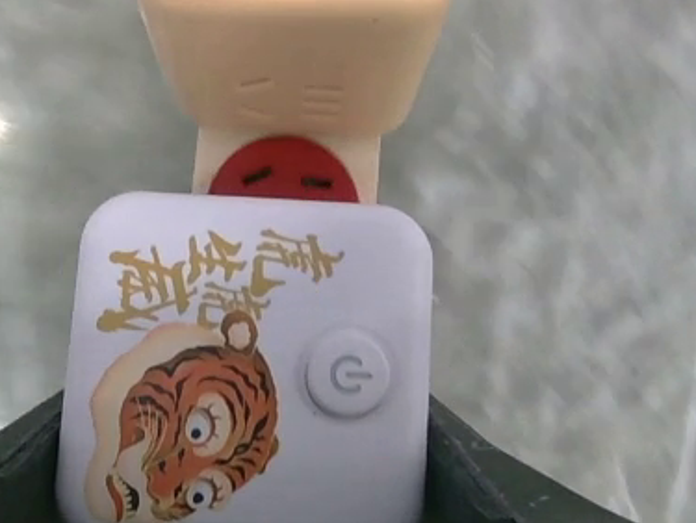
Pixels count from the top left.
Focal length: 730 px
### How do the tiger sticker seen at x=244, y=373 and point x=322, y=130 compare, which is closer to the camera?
It's the tiger sticker seen at x=244, y=373.

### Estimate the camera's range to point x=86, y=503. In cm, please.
Maybe 10.4 cm.

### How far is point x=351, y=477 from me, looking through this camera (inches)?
Point x=351, y=477 sits about 4.2 in away.

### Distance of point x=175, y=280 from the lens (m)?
It's roughly 0.111 m from the lens.

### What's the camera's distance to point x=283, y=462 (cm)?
Point x=283, y=462 sits about 10.7 cm away.

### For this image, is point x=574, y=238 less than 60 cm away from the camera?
Yes.

